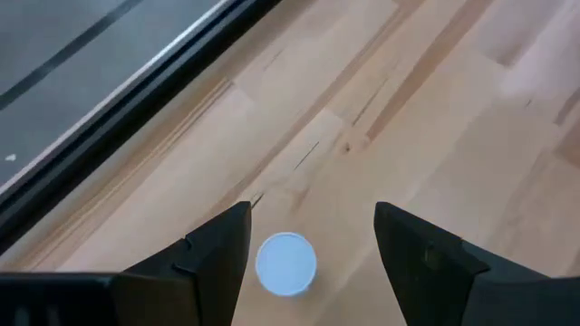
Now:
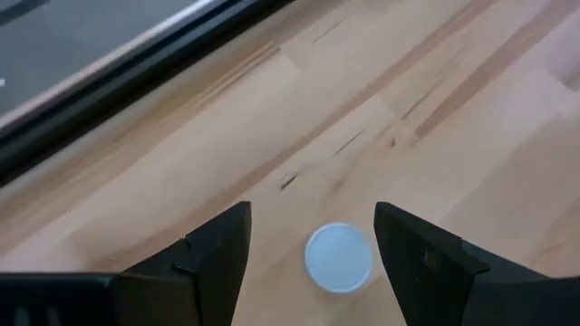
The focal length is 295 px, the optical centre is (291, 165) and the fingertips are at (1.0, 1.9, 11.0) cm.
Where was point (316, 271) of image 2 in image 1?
[265, 279]
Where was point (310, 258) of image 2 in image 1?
[260, 269]
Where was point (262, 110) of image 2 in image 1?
[224, 141]
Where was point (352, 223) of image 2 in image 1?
[310, 232]
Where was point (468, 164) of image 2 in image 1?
[420, 155]
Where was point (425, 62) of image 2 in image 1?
[366, 69]
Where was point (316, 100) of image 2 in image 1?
[271, 123]
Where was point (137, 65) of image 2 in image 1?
[120, 110]
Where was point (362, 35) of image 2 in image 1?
[305, 57]
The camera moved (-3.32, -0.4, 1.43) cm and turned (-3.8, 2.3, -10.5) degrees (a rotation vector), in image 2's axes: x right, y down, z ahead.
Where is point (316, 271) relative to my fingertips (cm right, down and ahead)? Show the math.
In image 1: (265, 279)
Lens distortion: small
With the camera's turn undone = (265, 279) rotated by (3.8, -2.3, 10.5) degrees = (236, 250)
Shift in x = 236 - 316 = -80 px
Pixels from centre = 236 - 291 = -55 px
Depth = (focal length * move right - pixels from centre * move ahead) / shift = (295 * (-3.32) - (-55) * 1.43) / (-80) = (-979.4 - (-78.65)) / (-80) = -900.75 / (-80) = 11.3 cm
Right of the camera = (x - centre x) * depth / focal length = (316 - 291) * 11.3 / 295 = 1.0 cm
Down from the camera = (y - centre y) * depth / focal length = (271 - 165) * 11.3 / 295 = 4.1 cm
Offset = (right, down, depth) - fingertips = (1.0, 4.1, 11.3) - (1.0, 1.9, 11.0) = (0.0, 2.2, 0.3) cm
Is that point where the fingertips would close? no
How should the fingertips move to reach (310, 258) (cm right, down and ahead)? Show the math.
In image 1: (260, 269)
Lens distortion: small
With the camera's turn undone = (260, 269) rotated by (3.8, -2.3, 10.5) degrees = (232, 240)
Shift in x = 232 - 310 = -78 px
Pixels from centre = 232 - 291 = -59 px
Depth = (focal length * move right - pixels from centre * move ahead) / shift = (295 * (-3.32) - (-59) * 1.43) / (-78) = (-979.4 - (-84.37)) / (-78) = -895.03 / (-78) = 11.5 cm
Right of the camera = (x - centre x) * depth / focal length = (310 - 291) * 11.5 / 295 = 0.7 cm
Down from the camera = (y - centre y) * depth / focal length = (258 - 165) * 11.5 / 295 = 3.6 cm
Offset = (right, down, depth) - fingertips = (0.7, 3.6, 11.5) - (1.0, 1.9, 11.0) = (-0.3, 1.7, 0.5) cm
Is that point where the fingertips would close? no
